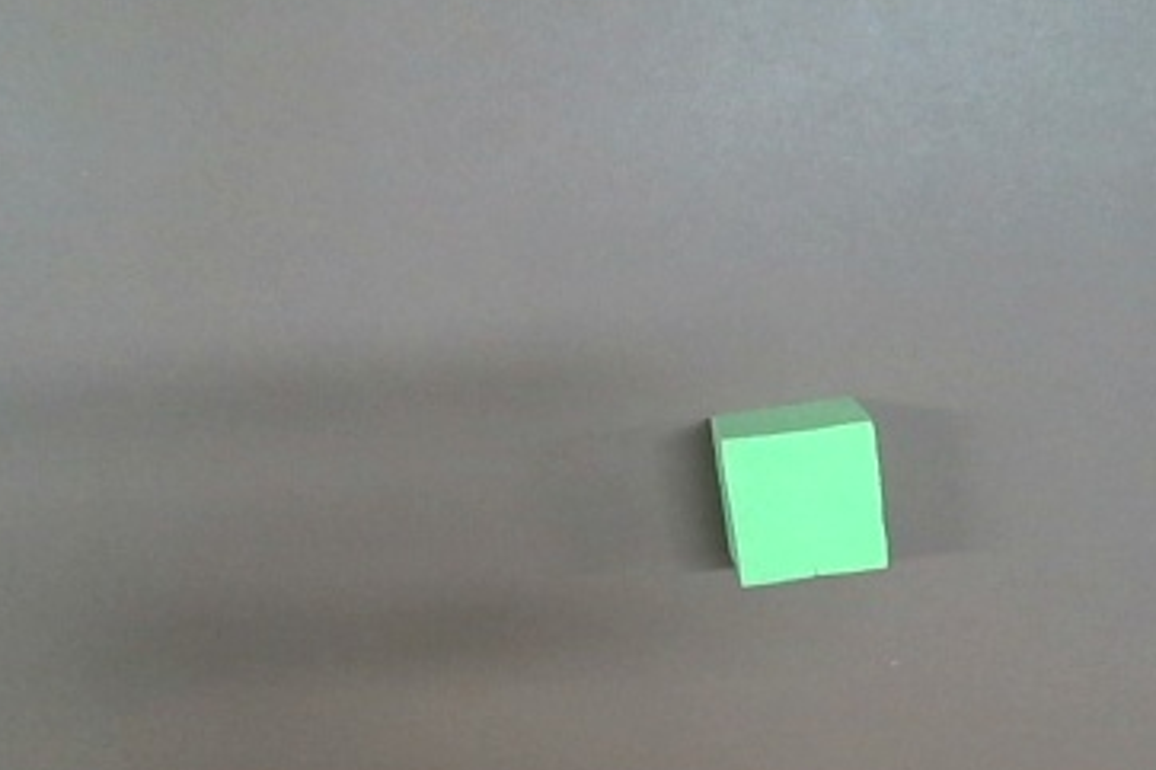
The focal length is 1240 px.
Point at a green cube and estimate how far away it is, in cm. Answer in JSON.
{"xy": [803, 490], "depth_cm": 47.9}
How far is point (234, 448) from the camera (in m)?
0.534
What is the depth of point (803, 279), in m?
0.511
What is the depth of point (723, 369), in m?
0.522
